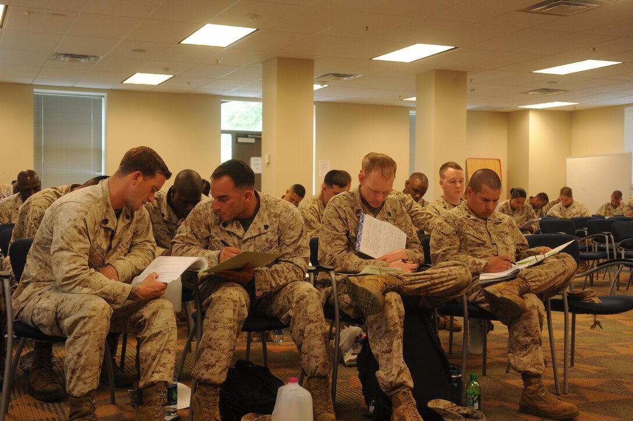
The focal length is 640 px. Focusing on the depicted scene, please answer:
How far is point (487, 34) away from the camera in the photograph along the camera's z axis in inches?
314

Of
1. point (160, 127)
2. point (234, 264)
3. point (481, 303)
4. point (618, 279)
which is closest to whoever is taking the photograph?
point (234, 264)

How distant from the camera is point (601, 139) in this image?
15.8 m

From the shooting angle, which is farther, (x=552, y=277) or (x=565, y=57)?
(x=565, y=57)

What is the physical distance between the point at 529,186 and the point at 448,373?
1353cm

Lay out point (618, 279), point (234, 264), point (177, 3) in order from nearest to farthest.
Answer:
point (234, 264) < point (177, 3) < point (618, 279)

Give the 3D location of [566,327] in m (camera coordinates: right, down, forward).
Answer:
(1.40, 0.66, 3.62)

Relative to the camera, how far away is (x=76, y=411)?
2.56 meters

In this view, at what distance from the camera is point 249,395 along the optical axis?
3.01 metres

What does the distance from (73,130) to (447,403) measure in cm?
1128

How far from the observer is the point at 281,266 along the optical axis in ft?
10.7

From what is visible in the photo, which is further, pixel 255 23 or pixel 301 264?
pixel 255 23

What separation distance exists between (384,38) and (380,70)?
2211 millimetres

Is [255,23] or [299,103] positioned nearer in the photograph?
[255,23]

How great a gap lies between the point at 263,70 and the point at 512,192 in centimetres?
428

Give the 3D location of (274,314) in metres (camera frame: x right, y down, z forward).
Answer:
(-0.21, 0.52, 3.22)

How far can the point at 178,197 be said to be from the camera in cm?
429

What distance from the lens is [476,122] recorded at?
16.1m

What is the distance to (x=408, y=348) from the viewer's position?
3.23 meters

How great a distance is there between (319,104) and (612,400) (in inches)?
444

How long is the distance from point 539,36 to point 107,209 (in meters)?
6.69

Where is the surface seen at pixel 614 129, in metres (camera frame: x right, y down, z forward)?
(7.19, -1.94, 15.54)

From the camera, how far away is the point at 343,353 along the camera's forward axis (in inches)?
167
